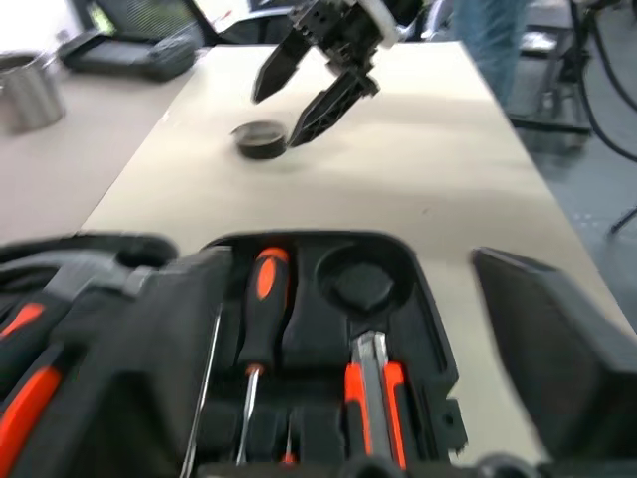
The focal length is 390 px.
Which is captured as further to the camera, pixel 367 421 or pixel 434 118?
pixel 434 118

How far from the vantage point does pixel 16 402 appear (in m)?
0.179

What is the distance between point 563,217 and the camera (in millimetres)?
304

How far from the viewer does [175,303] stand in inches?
3.07

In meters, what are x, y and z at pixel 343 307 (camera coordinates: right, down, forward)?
(0.015, 0.038, 0.226)

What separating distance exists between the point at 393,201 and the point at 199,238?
6.20 inches

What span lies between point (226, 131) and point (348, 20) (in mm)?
191

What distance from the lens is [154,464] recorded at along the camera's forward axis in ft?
0.237

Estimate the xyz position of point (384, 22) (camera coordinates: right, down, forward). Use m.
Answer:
(0.048, -0.155, 0.278)

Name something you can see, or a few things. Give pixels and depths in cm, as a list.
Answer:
- empty round pocket (360, 281): 23.8 cm

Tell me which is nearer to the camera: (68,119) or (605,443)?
(605,443)

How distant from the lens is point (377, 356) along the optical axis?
197mm

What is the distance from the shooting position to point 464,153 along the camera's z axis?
37.7 centimetres

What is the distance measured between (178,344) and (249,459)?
4.44 inches

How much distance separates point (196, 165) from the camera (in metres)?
0.378

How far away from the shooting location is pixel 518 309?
3.24 inches

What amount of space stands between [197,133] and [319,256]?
0.257m

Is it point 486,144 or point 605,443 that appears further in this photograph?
point 486,144
